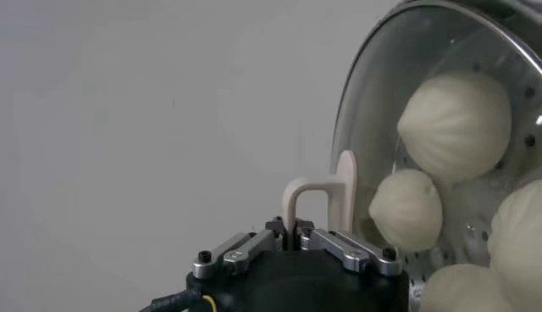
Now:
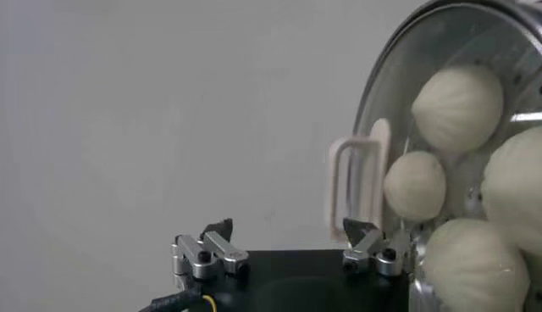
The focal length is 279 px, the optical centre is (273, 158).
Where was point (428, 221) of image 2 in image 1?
[424, 252]
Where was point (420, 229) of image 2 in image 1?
[415, 256]
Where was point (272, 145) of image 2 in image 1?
[253, 151]
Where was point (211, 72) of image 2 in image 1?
[180, 75]
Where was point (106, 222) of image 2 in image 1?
[81, 243]
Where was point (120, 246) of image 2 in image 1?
[99, 267]
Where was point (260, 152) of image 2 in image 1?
[240, 159]
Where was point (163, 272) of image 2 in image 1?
[146, 292]
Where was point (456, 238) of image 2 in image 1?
[455, 294]
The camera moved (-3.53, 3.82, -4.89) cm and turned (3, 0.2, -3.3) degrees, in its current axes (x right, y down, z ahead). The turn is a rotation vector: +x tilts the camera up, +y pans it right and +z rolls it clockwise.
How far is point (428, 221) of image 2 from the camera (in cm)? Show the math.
In image 1: (424, 252)
Lens distortion: small
Corrected for the turn = (424, 252) rotated by (-3, -0.2, 3.3) degrees = (420, 277)
Disparity in y = 277 − 221 = 56 px
Pixels from centre = 277 − 158 = 119 px
Depth = (focal length × move down − pixels from centre × move ahead) ÷ disparity = (279 × 3.82 − 119 × (-4.89)) ÷ 56 = (1065.78 − (-581.91)) ÷ 56 = 1647.69 ÷ 56 = 29.4 cm
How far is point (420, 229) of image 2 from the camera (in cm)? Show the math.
In image 1: (415, 256)
Lens distortion: small
Corrected for the turn = (415, 256) rotated by (-3, -0.2, 3.3) degrees = (410, 281)
Disparity in y = 281 − 229 = 52 px
Pixels from centre = 281 − 158 = 123 px
Depth = (focal length × move down − pixels from centre × move ahead) ÷ disparity = (279 × 3.82 − 123 × (-4.89)) ÷ 52 = (1065.78 − (-601.47)) ÷ 52 = 1667.25 ÷ 52 = 32.1 cm
